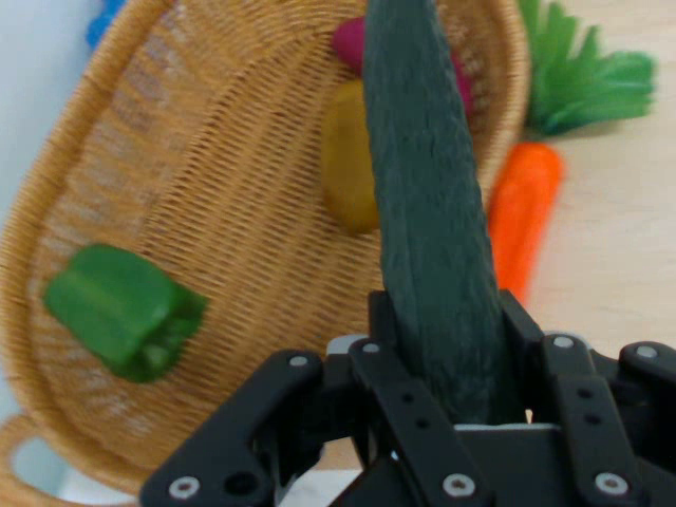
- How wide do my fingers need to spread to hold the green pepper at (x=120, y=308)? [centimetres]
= 5.9
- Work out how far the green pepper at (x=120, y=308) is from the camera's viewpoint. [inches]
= 14.0
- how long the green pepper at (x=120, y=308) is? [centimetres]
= 8.4
